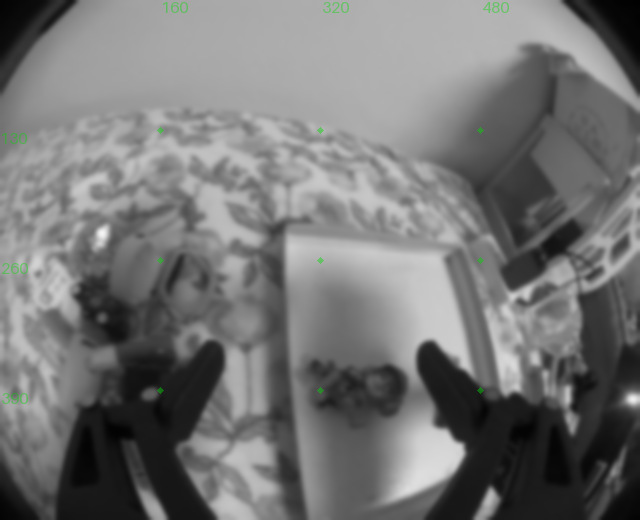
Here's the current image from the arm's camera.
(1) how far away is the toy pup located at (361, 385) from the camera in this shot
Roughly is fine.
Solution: 17 centimetres
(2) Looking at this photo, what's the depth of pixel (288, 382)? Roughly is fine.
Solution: 19 centimetres
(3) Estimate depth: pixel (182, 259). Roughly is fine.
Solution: 20 centimetres
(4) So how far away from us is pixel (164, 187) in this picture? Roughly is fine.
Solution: 23 centimetres
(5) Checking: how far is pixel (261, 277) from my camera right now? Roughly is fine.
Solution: 22 centimetres
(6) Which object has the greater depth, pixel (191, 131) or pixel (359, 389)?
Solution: pixel (191, 131)
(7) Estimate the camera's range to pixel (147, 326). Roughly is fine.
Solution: 17 centimetres
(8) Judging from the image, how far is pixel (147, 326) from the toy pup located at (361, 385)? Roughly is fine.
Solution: 18 centimetres
